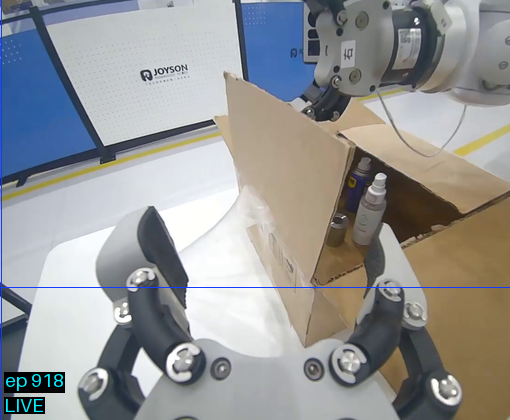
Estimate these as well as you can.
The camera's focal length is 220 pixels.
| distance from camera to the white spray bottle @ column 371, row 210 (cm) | 33.1 |
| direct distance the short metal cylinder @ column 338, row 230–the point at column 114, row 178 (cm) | 211.2 |
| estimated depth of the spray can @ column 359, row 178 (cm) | 39.4 |
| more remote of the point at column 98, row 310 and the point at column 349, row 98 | point at column 98, row 310 |
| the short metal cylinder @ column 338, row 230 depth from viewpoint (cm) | 36.4 |
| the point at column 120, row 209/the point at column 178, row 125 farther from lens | point at column 178, row 125 |
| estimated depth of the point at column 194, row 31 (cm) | 198.7 |
